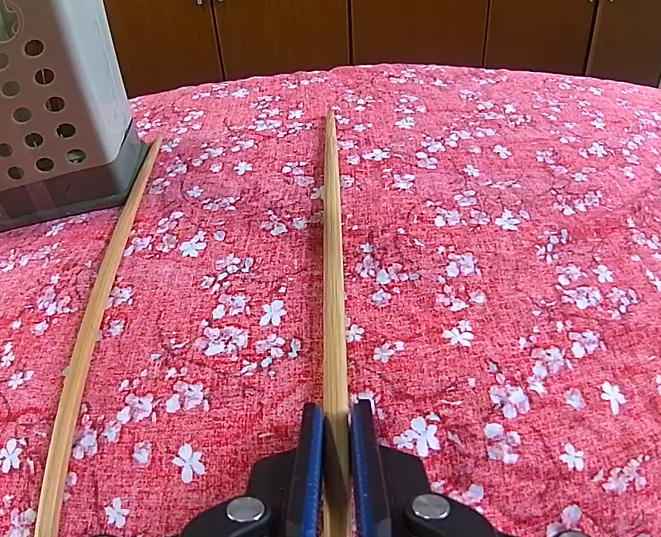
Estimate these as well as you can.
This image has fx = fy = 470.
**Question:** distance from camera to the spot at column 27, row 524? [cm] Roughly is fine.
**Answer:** About 10 cm.

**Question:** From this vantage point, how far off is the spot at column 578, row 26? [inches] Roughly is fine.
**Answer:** I'd estimate 45 in.

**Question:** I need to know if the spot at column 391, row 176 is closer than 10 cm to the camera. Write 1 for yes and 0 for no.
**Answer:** 0

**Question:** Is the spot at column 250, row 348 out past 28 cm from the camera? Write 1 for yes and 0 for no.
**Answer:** 0

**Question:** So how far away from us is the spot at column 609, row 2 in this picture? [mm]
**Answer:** It's 1061 mm away.

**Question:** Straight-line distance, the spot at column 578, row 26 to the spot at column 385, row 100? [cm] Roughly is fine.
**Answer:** approx 130 cm

